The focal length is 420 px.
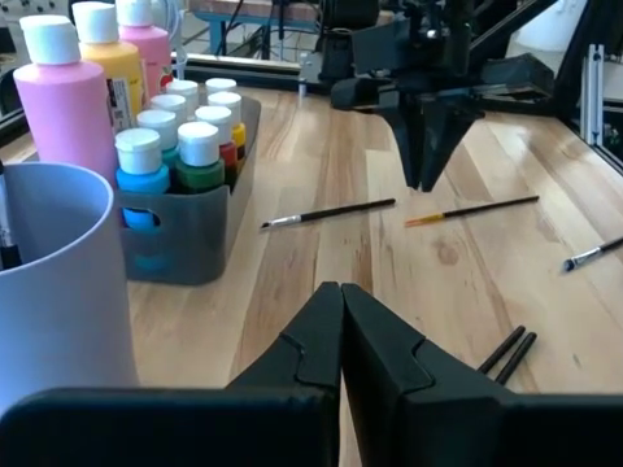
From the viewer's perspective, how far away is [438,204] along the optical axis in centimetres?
43.2

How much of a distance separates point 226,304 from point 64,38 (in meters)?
0.191

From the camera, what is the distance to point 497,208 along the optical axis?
436mm

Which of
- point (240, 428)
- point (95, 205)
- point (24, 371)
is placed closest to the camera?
point (240, 428)

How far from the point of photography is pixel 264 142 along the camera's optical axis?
0.526 metres

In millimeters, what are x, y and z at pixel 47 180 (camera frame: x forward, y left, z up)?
(175, 113, 22)

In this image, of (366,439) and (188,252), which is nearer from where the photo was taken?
(366,439)

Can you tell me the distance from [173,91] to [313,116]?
300 mm

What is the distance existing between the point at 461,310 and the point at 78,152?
0.283 m

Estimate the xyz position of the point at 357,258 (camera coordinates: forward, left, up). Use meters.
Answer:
(0.349, -0.038, -0.021)

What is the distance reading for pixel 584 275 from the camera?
0.354 meters

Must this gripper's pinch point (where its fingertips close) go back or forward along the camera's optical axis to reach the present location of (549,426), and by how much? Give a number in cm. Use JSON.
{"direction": "back", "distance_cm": 7.4}

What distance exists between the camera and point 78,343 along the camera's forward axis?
152mm

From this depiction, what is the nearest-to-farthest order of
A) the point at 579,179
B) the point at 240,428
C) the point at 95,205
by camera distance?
the point at 240,428
the point at 95,205
the point at 579,179

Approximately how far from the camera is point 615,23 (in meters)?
0.608

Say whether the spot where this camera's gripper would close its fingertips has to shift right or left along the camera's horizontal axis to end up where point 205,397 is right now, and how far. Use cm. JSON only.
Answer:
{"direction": "left", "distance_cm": 1.6}

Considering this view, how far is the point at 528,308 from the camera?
316 mm

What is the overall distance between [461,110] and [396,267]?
0.138 meters

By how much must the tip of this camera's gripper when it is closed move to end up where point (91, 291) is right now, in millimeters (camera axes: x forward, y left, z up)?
(37, 86, -1)

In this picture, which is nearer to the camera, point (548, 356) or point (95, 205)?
point (95, 205)

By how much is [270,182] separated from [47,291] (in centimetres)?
32.4

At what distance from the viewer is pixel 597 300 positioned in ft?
1.078

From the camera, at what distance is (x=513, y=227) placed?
1.337 ft

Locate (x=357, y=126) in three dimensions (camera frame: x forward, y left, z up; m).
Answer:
(0.596, -0.064, 0.151)

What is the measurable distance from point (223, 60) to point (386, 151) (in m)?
0.412

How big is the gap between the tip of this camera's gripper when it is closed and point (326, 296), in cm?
1.7

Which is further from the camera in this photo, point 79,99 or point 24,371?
point 79,99
